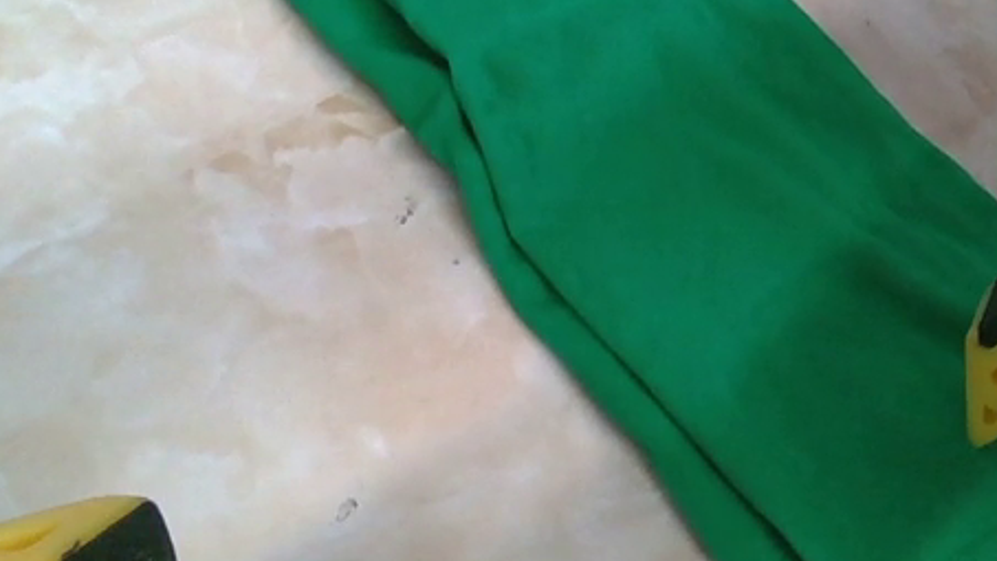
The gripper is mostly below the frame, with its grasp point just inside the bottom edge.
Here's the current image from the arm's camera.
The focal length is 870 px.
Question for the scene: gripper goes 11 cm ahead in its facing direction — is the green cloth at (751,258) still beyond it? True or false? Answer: true
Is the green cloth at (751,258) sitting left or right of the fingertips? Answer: right
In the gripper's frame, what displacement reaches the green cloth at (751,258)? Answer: 4.6 cm right, then 5.0 cm down, then 16.3 cm forward
